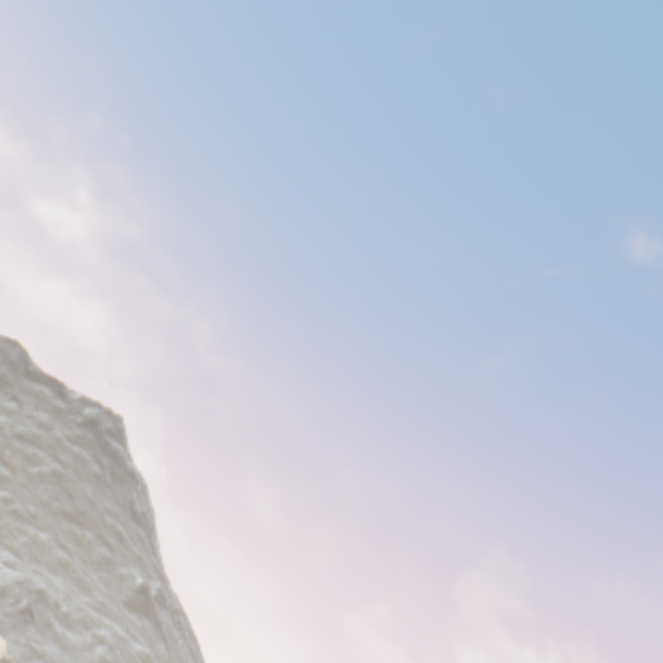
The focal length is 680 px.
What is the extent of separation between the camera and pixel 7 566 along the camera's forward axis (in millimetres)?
63959

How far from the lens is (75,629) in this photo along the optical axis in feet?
216

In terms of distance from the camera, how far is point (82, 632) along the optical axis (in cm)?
6650

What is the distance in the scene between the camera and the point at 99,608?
7624 centimetres

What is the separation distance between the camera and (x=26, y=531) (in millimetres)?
76638

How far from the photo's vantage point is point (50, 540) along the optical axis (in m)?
80.6
